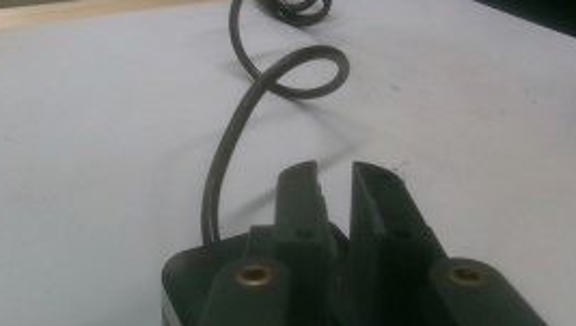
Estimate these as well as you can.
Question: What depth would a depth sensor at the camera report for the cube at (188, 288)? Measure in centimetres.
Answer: 12.6 cm

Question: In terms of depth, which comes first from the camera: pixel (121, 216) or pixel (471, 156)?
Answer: Pixel (121, 216)

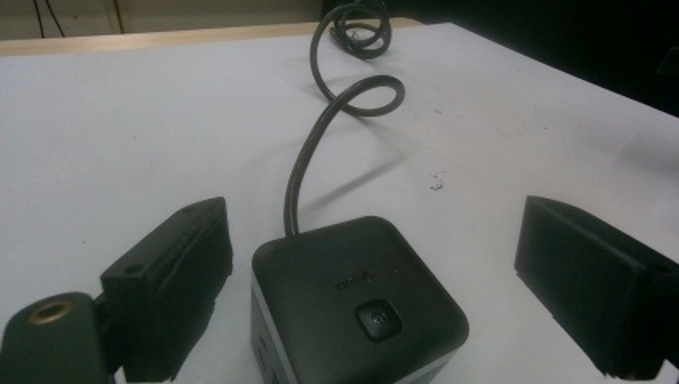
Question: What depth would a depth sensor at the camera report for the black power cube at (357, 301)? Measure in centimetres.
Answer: 11.2 cm

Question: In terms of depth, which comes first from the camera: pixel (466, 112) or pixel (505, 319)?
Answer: Pixel (505, 319)

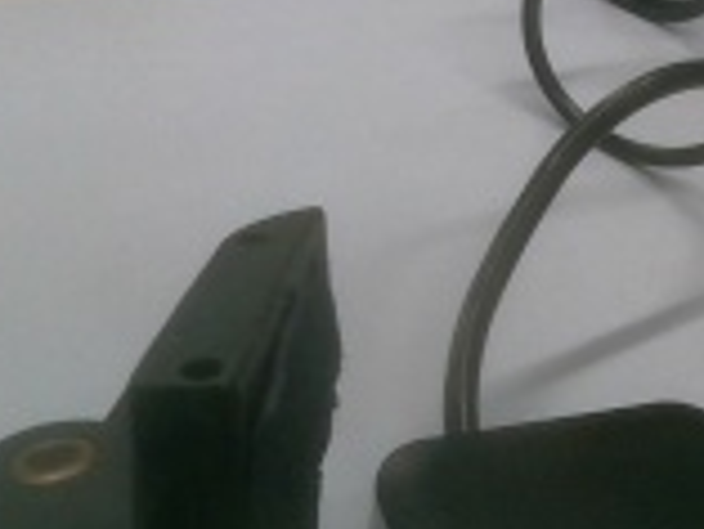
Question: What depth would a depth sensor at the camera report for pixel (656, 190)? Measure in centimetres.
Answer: 32.3 cm

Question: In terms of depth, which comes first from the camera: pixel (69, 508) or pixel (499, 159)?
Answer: Pixel (69, 508)

